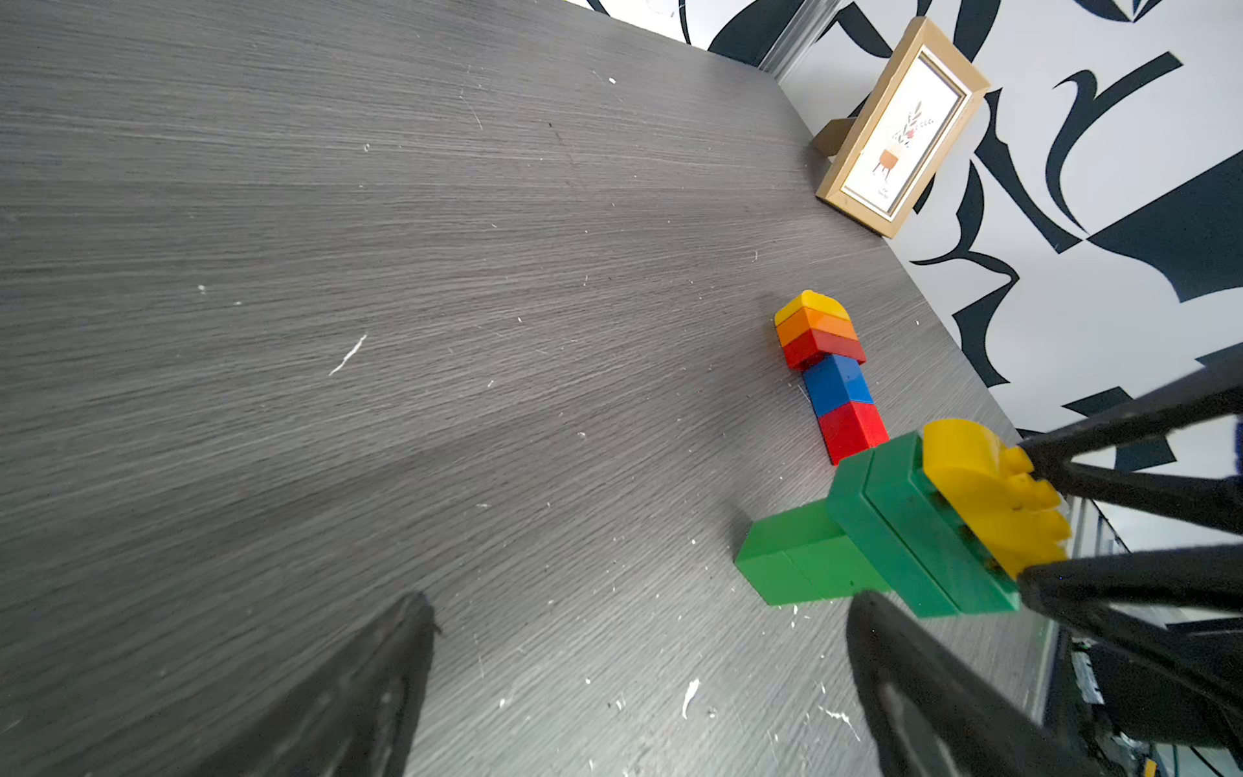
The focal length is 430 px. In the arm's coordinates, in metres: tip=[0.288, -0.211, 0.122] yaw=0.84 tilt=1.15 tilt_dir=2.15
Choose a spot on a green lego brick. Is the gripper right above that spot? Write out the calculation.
Green lego brick: at (900, 492)
Spot straight below the gripper: (500, 653)
Offset right in the picture ~ 0.116 m
Offset up in the picture ~ 0.046 m
Picture right, in the arm's axes = (cos(yaw), sin(yaw)) = (cos(0.84), sin(0.84)) = (0.667, 0.745)
Picture up, in the arm's axes = (-sin(yaw), cos(yaw)) = (-0.745, 0.667)
Move = offset right * picture right + offset up * picture up = 0.116 * (0.667, 0.745) + 0.046 * (-0.745, 0.667) = (0.043, 0.117) m
Target = tip + move = (0.288, -0.211) + (0.043, 0.117) = (0.331, -0.094) m
Length of the move = sqrt(0.043**2 + 0.117**2) = 0.125 m
Lined up (within 0.02 m)? 0.125 >= 0.02, so no
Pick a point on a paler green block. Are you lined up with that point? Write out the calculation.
Paler green block: at (800, 562)
Spot straight below the gripper: (500, 653)
Offset right in the picture ~ 0.128 m
Offset up in the picture ~ 0.037 m
Picture right, in the arm's axes = (cos(yaw), sin(yaw)) = (cos(0.84), sin(0.84)) = (0.667, 0.745)
Picture up, in the arm's axes = (-sin(yaw), cos(yaw)) = (-0.745, 0.667)
Move = offset right * picture right + offset up * picture up = 0.128 * (0.667, 0.745) + 0.037 * (-0.745, 0.667) = (0.058, 0.120) m
Target = tip + move = (0.288, -0.211) + (0.058, 0.120) = (0.346, -0.091) m
Length of the move = sqrt(0.058**2 + 0.120**2) = 0.133 m
Lined up (within 0.02 m)? 0.133 >= 0.02, so no
